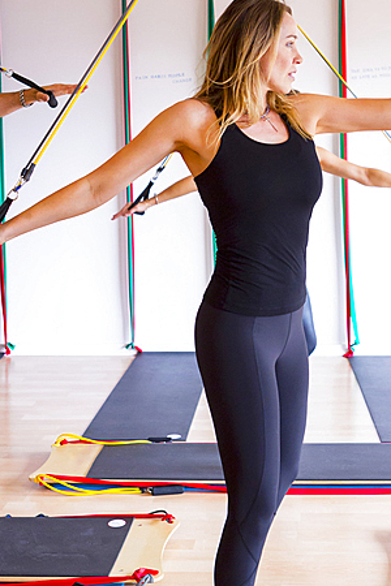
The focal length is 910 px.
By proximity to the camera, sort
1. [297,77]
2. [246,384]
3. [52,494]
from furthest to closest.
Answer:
[297,77], [52,494], [246,384]

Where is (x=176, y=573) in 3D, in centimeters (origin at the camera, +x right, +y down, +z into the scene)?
(-6, 91, 315)

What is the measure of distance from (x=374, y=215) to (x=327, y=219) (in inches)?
12.2

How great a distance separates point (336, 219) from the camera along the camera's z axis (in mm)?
6014

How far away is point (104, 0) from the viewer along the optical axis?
5923 millimetres

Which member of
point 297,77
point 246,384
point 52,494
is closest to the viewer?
point 246,384

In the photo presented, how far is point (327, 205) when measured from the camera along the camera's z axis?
6.02m

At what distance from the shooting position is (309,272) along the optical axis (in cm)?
601

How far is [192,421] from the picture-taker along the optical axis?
15.5ft

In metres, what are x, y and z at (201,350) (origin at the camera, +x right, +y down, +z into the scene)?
(0.01, 0.13, 2.07)

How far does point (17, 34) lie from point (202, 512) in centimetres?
372

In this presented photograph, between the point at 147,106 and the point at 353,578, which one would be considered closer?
the point at 353,578

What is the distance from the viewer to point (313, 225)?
5993mm

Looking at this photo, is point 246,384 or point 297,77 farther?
point 297,77

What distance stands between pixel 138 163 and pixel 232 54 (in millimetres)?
326

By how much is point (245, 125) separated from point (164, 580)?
1708 mm

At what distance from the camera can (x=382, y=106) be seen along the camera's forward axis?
2.27m

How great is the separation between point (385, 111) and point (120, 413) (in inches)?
117

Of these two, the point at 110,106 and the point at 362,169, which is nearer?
the point at 362,169

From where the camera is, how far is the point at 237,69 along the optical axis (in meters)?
2.00

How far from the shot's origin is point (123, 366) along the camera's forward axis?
589cm

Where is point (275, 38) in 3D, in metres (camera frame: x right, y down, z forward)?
(0.18, -0.58, 2.01)

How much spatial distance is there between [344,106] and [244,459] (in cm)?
89
